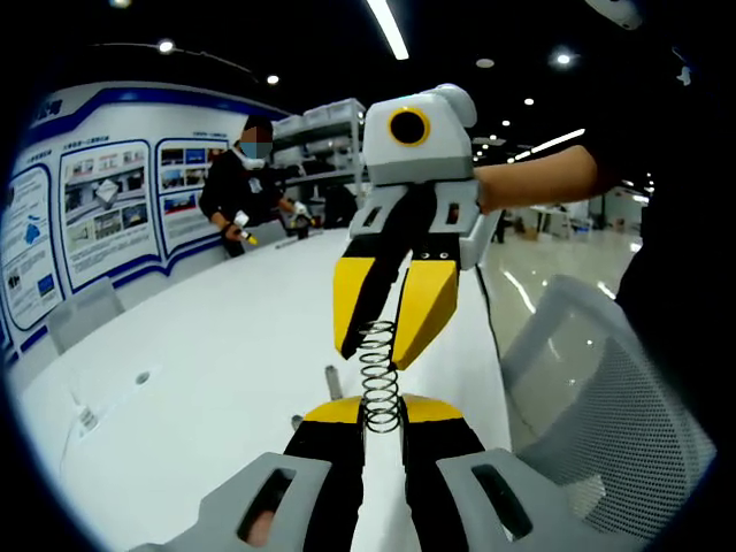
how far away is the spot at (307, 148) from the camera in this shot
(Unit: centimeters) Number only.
311.9
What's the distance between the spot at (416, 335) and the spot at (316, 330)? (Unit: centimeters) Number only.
40.4
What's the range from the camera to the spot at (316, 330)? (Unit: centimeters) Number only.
46.2
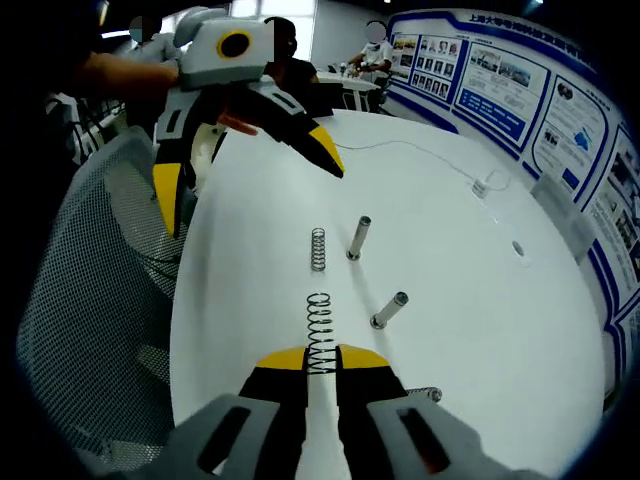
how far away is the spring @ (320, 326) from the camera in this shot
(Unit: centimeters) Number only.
19.2
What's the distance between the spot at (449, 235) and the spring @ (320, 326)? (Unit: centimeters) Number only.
24.9
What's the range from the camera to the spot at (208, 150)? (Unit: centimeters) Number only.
200.8
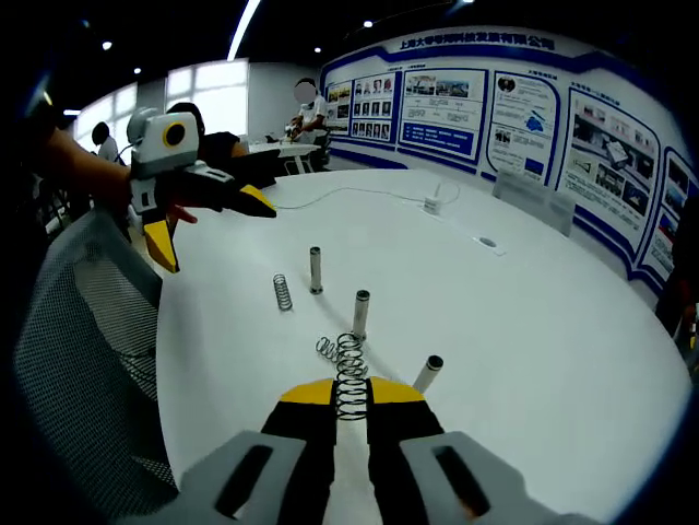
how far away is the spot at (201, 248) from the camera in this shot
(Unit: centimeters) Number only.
34.5
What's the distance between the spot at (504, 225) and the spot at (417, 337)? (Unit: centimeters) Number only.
54.3
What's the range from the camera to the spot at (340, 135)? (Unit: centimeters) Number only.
369.3
